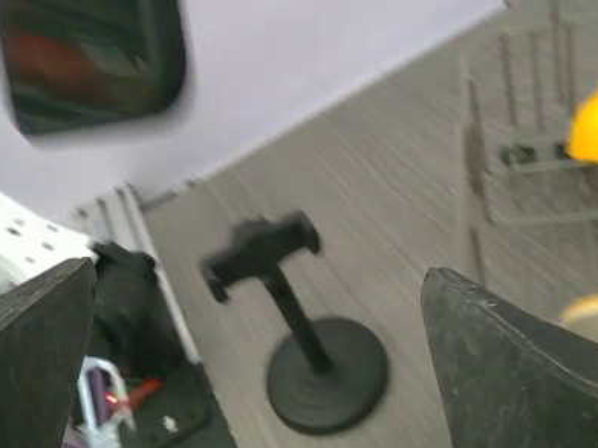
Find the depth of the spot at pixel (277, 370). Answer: 54.1 cm
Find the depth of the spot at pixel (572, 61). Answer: 71.8 cm
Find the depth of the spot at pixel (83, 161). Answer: 79.0 cm
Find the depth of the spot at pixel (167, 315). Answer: 60.5 cm
